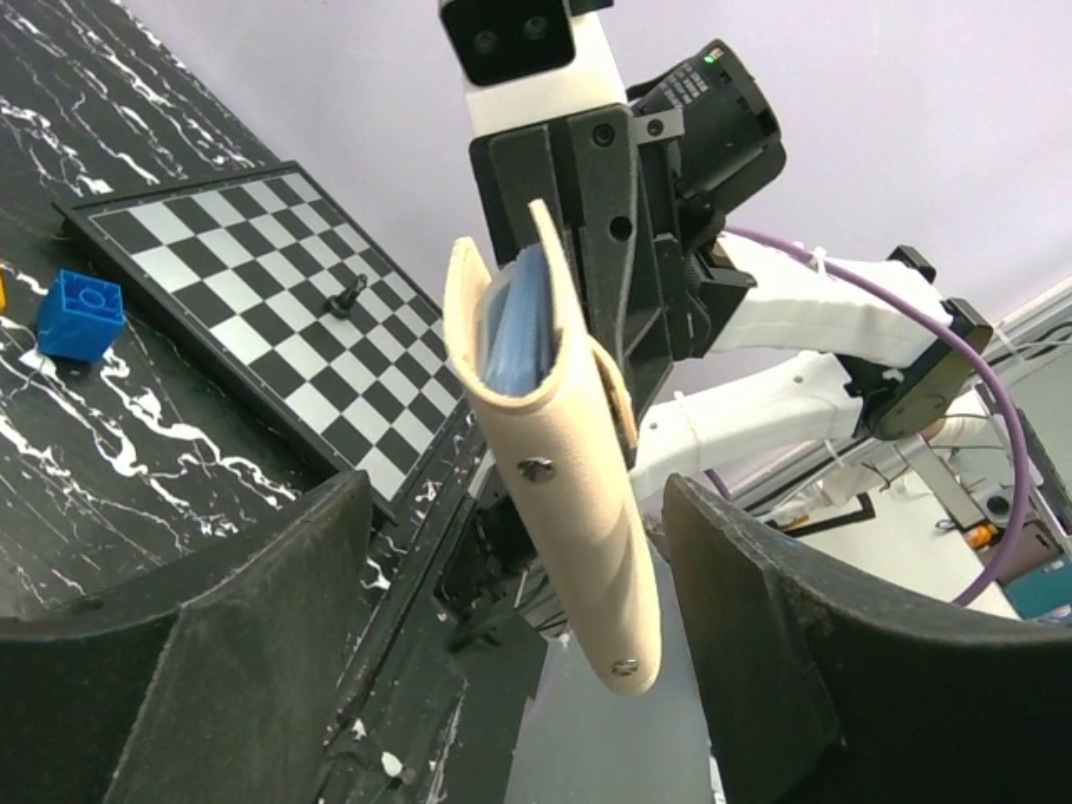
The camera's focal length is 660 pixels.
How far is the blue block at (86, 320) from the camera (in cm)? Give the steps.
Physical size ≈ 4.8 cm
Edge pixels: (39, 308), (121, 330)
Size in pixels = sqrt((121 - 39)^2 + (330 - 308)^2) = 85 px
Distance = focal length * physical size / size in pixels = 660 * 4.8 / 85 = 37.3 cm
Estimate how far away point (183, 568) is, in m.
0.088
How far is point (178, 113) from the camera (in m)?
0.638
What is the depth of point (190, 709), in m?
0.066
